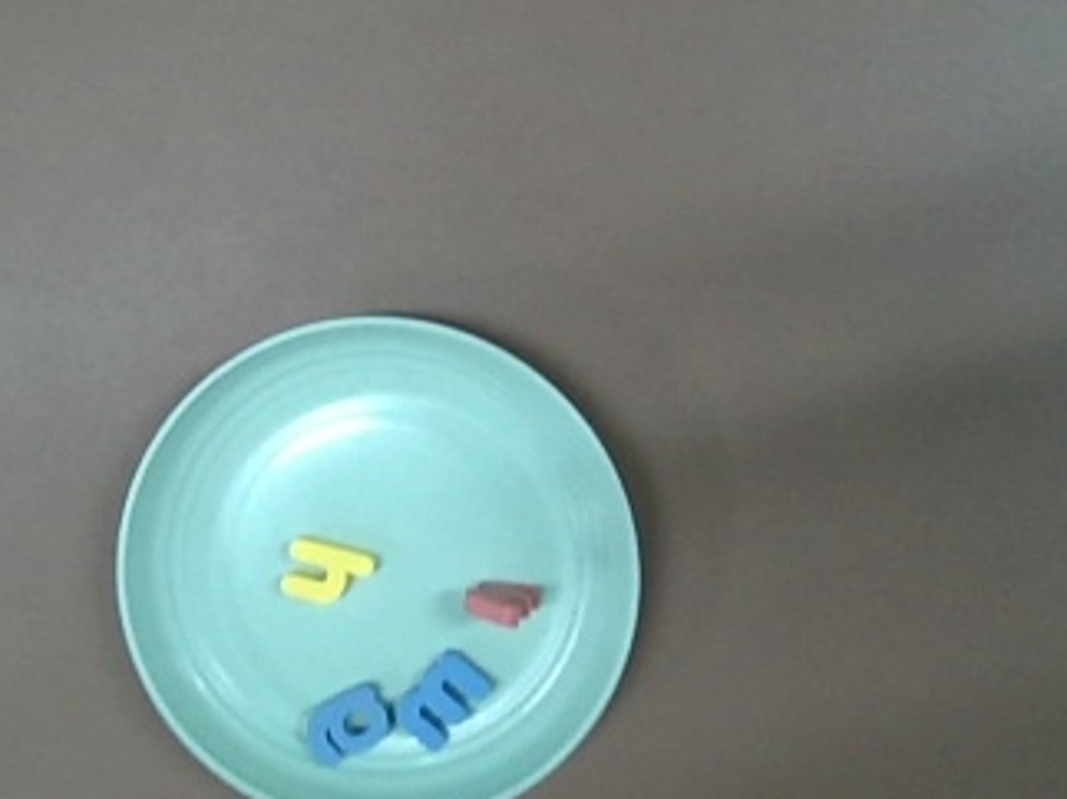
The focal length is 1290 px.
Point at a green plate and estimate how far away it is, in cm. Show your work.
Position in the image: (401, 440)
Edge pixels: (117, 574), (639, 574)
Span in pixels = 639 − 117 = 522 px
Physical span ≈ 19.9 cm
Distance from the camera = focal length × physical span ÷ span in pixels = 1290 × 19.9 ÷ 522 = 49.2 cm
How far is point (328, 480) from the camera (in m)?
0.505
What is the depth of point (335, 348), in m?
0.489
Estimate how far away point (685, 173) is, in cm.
49.0
